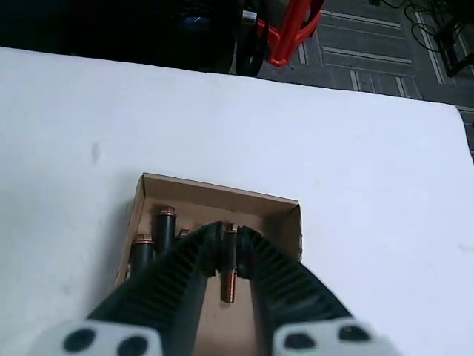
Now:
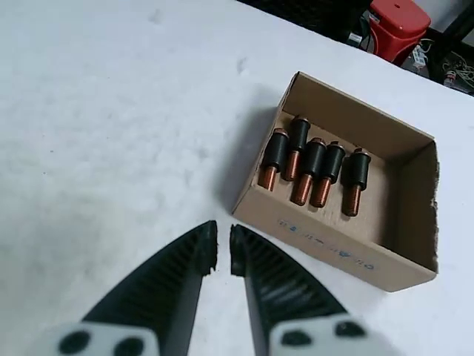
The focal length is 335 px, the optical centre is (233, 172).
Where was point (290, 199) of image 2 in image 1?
hidden
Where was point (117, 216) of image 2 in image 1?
out of view
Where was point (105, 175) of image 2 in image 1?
out of view
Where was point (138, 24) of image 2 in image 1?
out of view
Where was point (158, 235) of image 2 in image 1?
out of view
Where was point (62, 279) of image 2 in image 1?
out of view
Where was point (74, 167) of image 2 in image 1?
out of view
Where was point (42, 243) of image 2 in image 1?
out of view
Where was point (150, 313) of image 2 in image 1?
on the gripper
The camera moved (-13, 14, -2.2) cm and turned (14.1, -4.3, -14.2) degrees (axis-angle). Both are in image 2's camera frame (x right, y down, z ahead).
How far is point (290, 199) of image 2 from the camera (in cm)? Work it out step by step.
Same point in image 1: hidden, so can't triangulate
Depth ≈ 29.3 cm
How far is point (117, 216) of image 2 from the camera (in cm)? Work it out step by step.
Same point in image 1: out of view, so can't triangulate
Depth ≈ 26.0 cm
